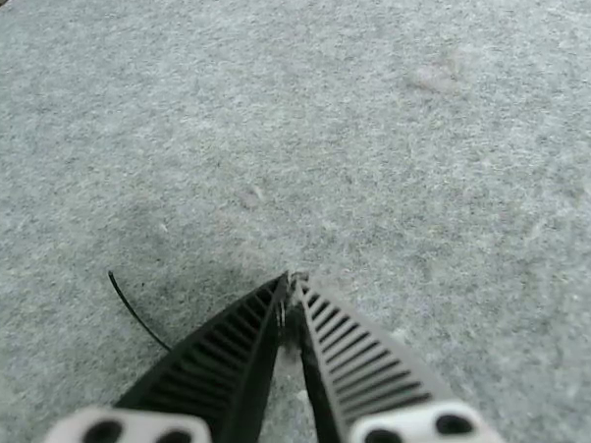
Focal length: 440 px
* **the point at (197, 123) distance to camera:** 29 cm
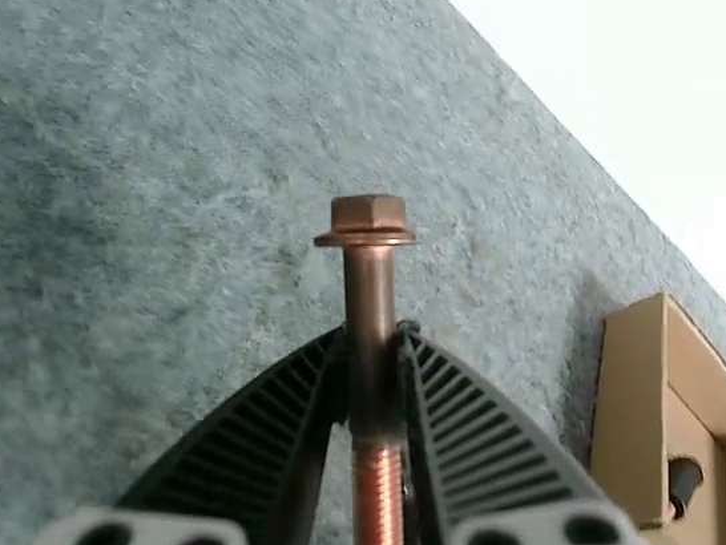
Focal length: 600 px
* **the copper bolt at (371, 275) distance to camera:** 11 cm
